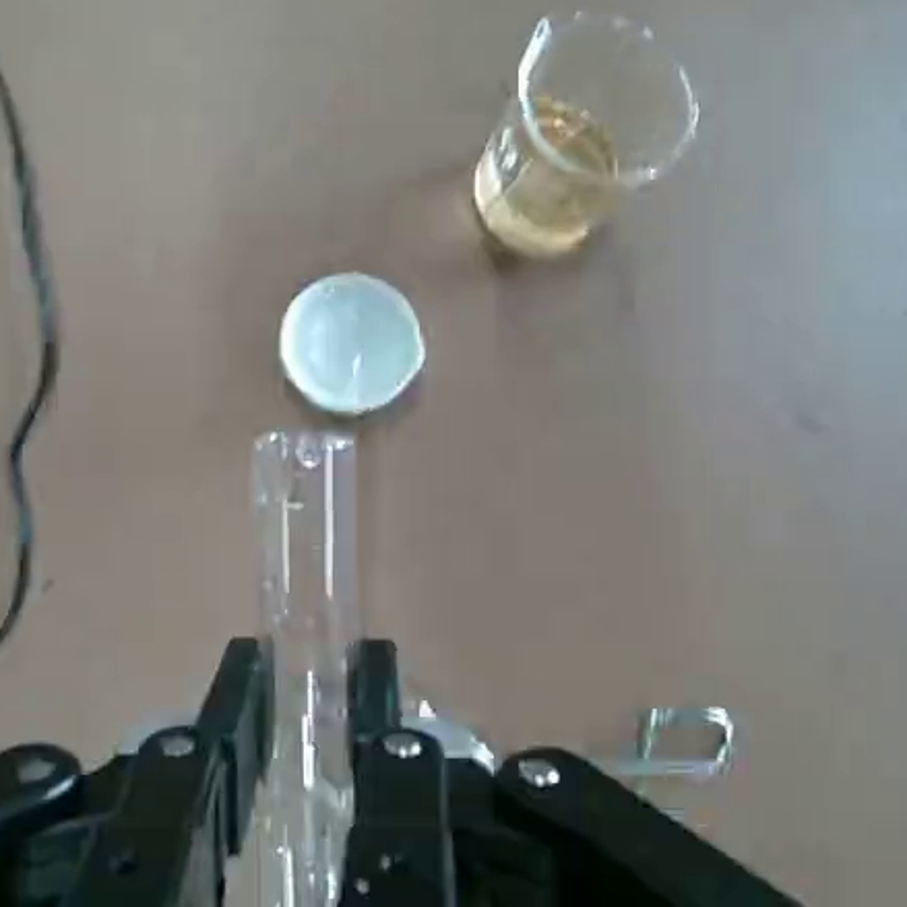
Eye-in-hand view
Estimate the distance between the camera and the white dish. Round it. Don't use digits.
thirty-nine centimetres
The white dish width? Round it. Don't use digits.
seven centimetres
